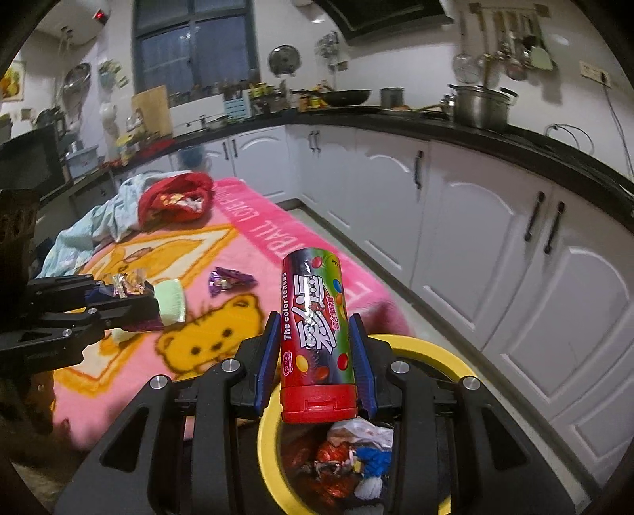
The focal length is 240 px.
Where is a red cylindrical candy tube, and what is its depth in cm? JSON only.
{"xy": [315, 337], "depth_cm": 10.2}
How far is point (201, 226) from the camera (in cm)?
52.8
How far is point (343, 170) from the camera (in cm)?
110.1
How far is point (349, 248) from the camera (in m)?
1.338
